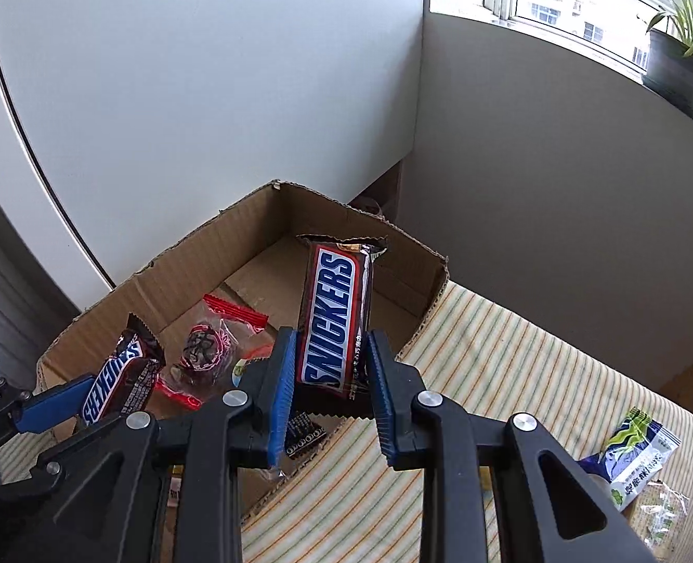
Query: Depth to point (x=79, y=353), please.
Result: ~16.9 centimetres
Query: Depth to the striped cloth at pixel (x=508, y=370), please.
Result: ~21.4 centimetres
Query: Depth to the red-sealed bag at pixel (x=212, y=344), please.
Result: ~19.5 centimetres
